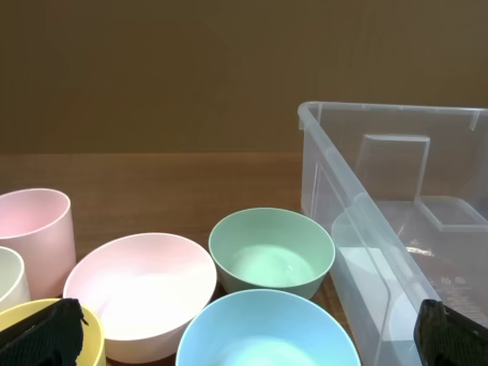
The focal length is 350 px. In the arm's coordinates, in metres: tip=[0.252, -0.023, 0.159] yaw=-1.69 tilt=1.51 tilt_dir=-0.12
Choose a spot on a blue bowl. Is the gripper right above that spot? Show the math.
Blue bowl: pixel (263, 338)
Spot straight below the gripper: below the picture
Error right in the picture ≈ 0.020 m
Error up in the picture ≈ 0.119 m
Picture right, in the arm's axes = (cos(yaw), sin(yaw)) = (cos(-1.69), sin(-1.69)) = (-0.119, -0.993)
Picture up, in the arm's axes = (-sin(yaw), cos(yaw)) = (0.993, -0.119)
Move = error right × picture right + error up × picture up = 0.020 × (-0.119, -0.993) + 0.119 × (0.993, -0.119) = (0.116, -0.034) m
New position = tip + move = (0.252, -0.023) + (0.116, -0.034) = (0.368, -0.057) m
Length of the move = √(0.116² + (-0.034)²) = 0.121 m
Lined up (within 0.02 m)? 0.121 ≥ 0.02, so no
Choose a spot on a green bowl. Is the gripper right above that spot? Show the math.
Green bowl: pixel (273, 252)
Spot straight below the gripper: below the picture
Error right in the picture ≈ 0.034 m
Error up in the picture ≈ 0.236 m
Picture right, in the arm's axes = (cos(yaw), sin(yaw)) = (cos(-1.69), sin(-1.69)) = (-0.119, -0.993)
Picture up, in the arm's axes = (-sin(yaw), cos(yaw)) = (0.993, -0.119)
Move = error right × picture right + error up × picture up = 0.034 × (-0.119, -0.993) + 0.236 × (0.993, -0.119) = (0.230, -0.062) m
New position = tip + move = (0.252, -0.023) + (0.230, -0.062) = (0.482, -0.085) m
Length of the move = √(0.230² + (-0.062)²) = 0.238 m
Lined up (within 0.02 m)? 0.238 ≥ 0.02, so no
